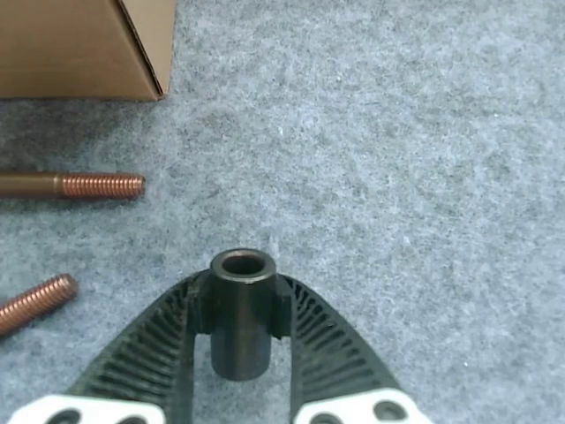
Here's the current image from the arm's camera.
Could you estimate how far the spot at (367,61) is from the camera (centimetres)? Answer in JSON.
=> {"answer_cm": 16.3}
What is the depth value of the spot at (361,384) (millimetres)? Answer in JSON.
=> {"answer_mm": 82}
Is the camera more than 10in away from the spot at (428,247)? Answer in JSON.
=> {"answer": false}
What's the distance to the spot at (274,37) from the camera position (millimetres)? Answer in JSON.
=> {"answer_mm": 166}
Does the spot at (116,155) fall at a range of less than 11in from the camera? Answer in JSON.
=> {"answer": true}
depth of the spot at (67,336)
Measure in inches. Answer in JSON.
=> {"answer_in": 5.2}
